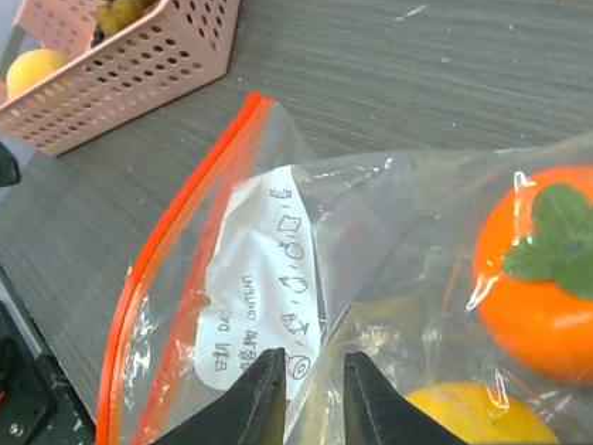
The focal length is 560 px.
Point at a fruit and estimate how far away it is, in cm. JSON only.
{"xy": [588, 282], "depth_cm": 19.3}
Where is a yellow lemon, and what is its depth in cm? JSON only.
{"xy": [34, 65], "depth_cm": 55.2}
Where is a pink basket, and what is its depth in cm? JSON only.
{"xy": [169, 54], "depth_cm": 46.5}
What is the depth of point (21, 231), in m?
0.607
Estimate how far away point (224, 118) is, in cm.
46.7
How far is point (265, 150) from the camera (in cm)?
25.5
